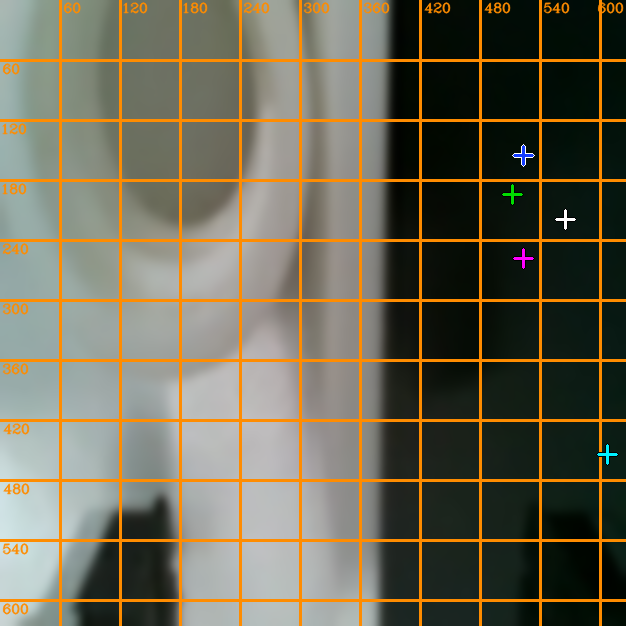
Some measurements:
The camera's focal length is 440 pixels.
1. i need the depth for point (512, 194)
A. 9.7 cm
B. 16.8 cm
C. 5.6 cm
A.
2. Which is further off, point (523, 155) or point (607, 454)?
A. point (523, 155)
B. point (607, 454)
B.
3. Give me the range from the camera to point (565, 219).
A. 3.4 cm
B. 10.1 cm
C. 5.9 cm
B.
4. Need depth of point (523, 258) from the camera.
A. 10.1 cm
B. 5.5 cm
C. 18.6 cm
A.
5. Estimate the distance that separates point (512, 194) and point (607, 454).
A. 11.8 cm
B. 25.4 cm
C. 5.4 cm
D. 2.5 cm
C.
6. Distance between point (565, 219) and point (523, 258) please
1.1 cm
